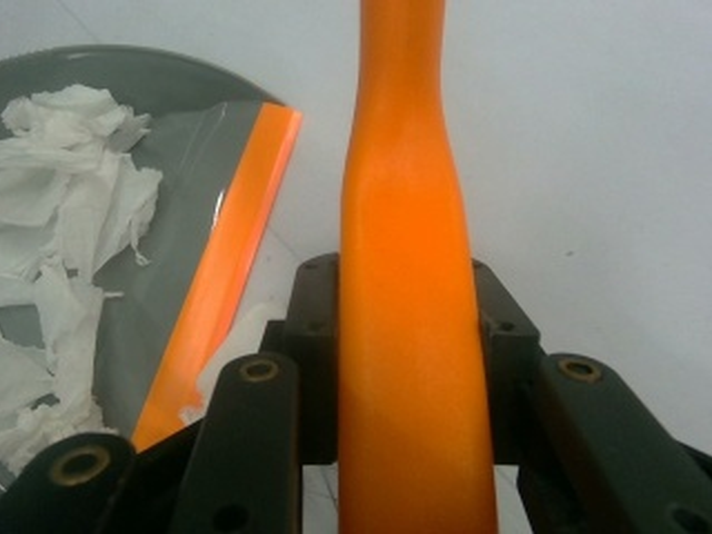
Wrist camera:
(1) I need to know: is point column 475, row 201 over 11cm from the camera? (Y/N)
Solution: Y
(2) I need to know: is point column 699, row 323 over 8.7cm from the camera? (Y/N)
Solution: Y
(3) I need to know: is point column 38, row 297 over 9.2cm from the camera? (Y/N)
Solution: Y
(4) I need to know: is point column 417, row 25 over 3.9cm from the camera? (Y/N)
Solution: Y
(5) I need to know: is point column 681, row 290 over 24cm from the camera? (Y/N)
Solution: N
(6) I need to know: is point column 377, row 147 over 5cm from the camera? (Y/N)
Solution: Y
